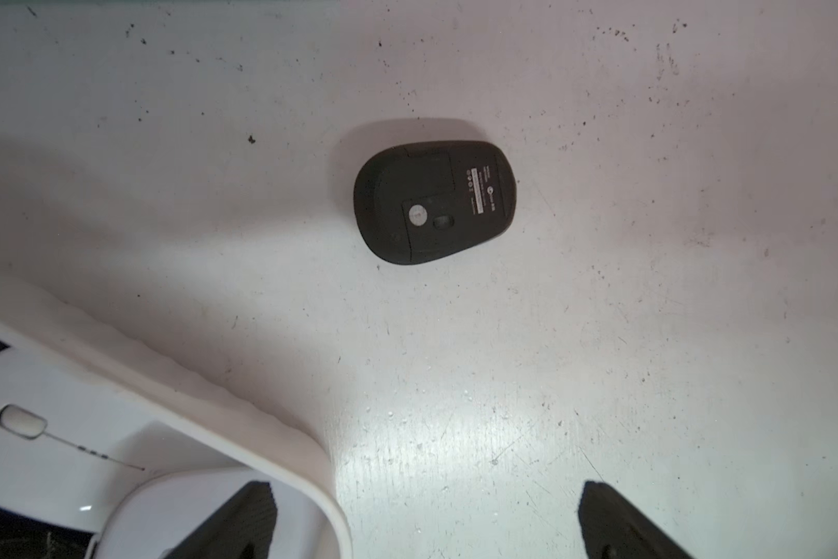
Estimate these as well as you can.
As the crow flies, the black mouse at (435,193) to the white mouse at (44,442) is 19.3 cm.
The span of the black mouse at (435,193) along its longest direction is 9.2 cm.
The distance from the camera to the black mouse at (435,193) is 18.6 cm.
